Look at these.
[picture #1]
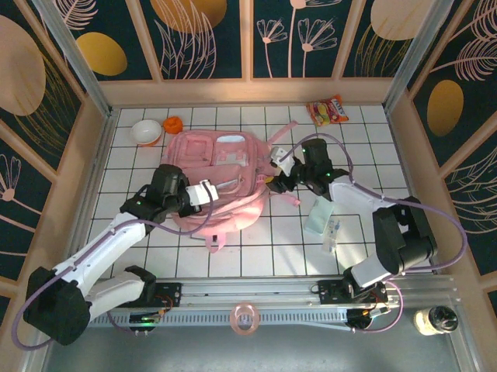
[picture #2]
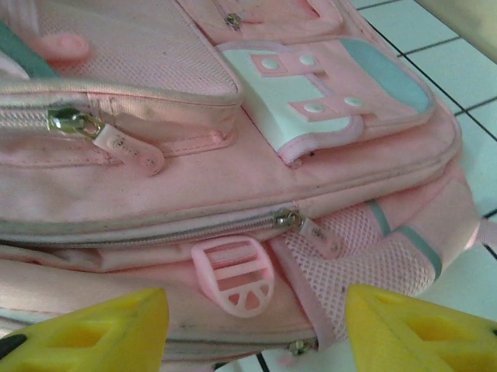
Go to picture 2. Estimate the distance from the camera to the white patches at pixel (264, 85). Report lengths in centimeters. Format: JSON {"estimate_cm": 21.1}
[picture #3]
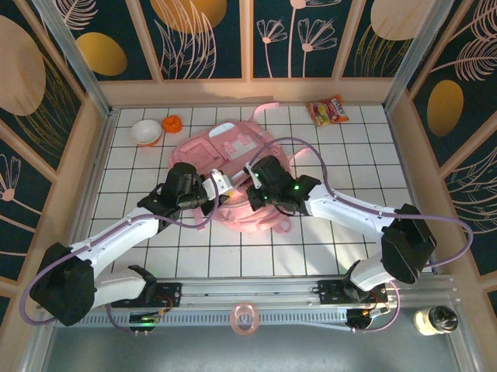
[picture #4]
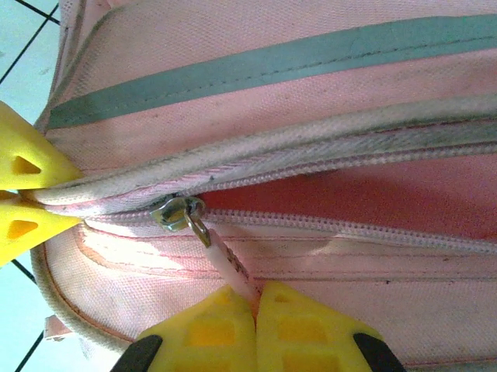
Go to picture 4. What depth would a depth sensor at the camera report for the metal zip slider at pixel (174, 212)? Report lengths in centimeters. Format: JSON {"estimate_cm": 8.1}
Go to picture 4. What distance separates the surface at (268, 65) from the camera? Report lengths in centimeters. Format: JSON {"estimate_cm": 9.2}
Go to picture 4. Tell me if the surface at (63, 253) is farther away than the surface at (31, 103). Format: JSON {"estimate": false}
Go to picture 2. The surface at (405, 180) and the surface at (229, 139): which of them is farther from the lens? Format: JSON {"estimate": "surface at (405, 180)"}
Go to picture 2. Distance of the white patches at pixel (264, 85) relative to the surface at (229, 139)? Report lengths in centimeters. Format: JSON {"estimate_cm": 5.9}
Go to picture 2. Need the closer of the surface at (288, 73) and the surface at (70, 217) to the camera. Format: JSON {"estimate": "surface at (70, 217)"}
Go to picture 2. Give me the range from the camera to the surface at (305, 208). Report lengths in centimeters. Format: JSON {"estimate_cm": 17.0}
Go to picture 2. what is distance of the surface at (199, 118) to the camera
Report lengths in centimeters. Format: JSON {"estimate_cm": 15.9}
